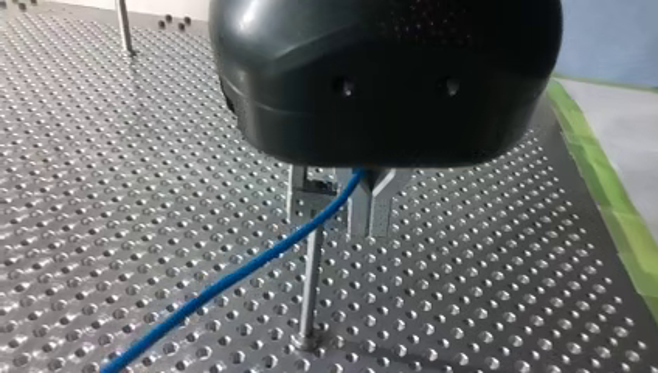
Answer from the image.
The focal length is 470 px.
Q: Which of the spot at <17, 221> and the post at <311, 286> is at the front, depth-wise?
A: The post at <311, 286>
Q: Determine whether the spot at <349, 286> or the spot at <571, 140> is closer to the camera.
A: The spot at <349, 286>
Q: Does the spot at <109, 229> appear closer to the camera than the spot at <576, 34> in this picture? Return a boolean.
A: True
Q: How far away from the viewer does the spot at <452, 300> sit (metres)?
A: 0.343 m
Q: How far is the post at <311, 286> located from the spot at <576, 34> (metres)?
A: 0.749 m
